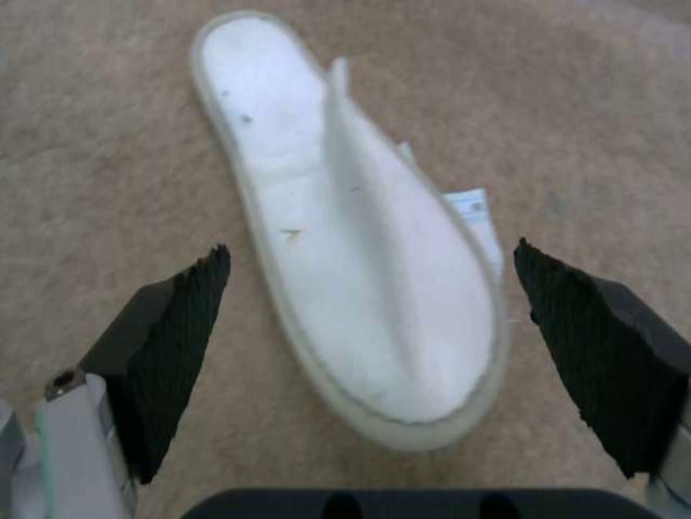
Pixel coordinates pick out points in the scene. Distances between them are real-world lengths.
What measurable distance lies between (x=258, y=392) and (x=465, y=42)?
298 millimetres

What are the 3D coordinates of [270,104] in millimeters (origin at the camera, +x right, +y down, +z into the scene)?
(-50, -78, 240)

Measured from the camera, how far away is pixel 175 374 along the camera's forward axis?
0.088m

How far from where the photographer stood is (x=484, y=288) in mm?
212

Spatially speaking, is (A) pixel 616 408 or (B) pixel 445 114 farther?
(B) pixel 445 114

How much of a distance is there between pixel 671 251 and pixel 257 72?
33.0cm

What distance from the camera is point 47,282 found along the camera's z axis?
0.191 meters

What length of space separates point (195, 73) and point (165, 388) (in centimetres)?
22.6

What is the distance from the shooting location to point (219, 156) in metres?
0.240

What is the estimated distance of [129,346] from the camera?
0.247ft

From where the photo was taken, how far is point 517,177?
275 millimetres

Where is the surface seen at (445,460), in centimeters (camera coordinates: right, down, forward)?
(5.5, 8.2, 18.8)

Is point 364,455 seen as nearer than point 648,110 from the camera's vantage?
Yes

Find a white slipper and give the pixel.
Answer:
(345, 238)

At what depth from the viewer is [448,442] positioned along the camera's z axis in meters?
0.185

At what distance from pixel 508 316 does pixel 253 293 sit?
0.161 meters

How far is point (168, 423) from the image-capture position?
0.275 feet
